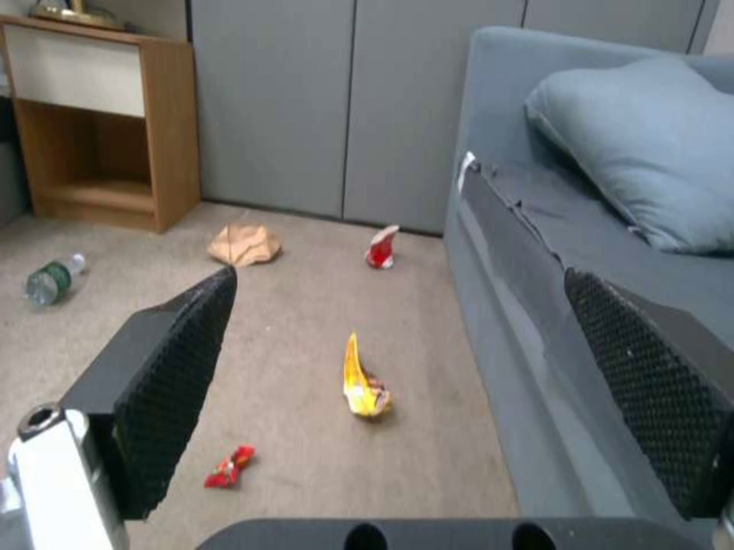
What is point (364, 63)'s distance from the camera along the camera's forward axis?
1336mm

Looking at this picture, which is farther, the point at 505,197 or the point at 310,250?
the point at 310,250

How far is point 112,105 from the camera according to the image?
3.617 ft

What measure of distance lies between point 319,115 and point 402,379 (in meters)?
0.91

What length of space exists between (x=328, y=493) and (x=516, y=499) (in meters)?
0.30

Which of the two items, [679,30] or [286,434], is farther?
[679,30]

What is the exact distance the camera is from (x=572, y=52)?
3.697ft

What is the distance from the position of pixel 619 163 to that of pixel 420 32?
79.9cm

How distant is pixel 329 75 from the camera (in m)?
1.36

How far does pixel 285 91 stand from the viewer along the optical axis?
1.39 m

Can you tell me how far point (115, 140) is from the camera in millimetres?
1443

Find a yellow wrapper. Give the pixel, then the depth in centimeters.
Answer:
(361, 383), 71.9 centimeters

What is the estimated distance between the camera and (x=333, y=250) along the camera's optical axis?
125.2 centimetres

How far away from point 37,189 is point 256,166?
2.288 ft

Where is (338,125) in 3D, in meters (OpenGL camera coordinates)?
(-0.111, 0.420, -1.422)

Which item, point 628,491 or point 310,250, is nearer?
point 628,491

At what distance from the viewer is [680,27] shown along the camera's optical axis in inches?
47.43

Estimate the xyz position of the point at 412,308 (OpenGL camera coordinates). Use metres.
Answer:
(0.125, -0.075, -1.034)
